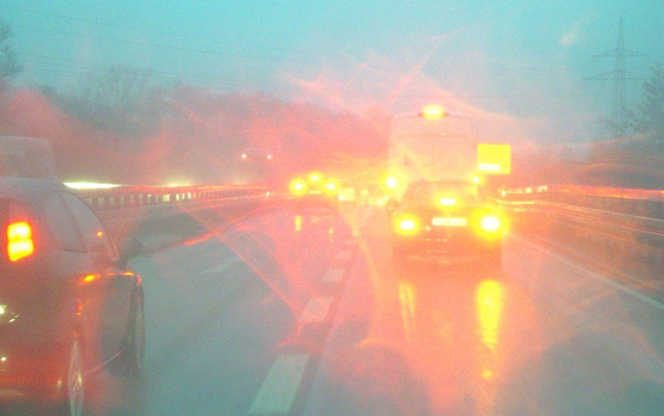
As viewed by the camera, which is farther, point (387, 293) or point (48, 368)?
point (387, 293)

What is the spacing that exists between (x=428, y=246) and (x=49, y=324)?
16575 mm

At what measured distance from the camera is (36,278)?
7.80 metres

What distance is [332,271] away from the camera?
955 inches

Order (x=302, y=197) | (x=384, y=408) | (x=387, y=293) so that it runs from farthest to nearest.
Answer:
1. (x=302, y=197)
2. (x=387, y=293)
3. (x=384, y=408)

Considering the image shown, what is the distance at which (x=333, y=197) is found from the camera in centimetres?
6560

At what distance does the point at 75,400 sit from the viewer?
780 cm

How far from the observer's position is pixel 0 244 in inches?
312

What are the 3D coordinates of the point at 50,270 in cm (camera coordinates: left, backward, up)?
(134, -785, -29)

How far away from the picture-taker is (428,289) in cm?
2411

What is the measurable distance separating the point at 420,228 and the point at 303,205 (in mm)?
41208

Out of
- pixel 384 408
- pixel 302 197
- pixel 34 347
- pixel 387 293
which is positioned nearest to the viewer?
pixel 34 347

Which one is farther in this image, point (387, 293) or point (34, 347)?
point (387, 293)

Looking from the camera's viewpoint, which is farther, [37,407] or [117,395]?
[117,395]

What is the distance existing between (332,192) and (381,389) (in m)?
54.1

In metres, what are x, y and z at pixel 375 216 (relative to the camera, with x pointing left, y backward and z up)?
(-0.64, -24.13, -0.13)

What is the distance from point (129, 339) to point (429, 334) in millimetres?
13654

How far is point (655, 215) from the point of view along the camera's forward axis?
27391 millimetres

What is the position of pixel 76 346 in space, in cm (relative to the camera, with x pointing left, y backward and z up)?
(123, -790, -66)

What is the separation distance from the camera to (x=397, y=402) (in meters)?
10.6

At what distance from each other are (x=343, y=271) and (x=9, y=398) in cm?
1664

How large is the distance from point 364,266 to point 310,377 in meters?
12.3

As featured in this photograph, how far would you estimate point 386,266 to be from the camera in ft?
79.1
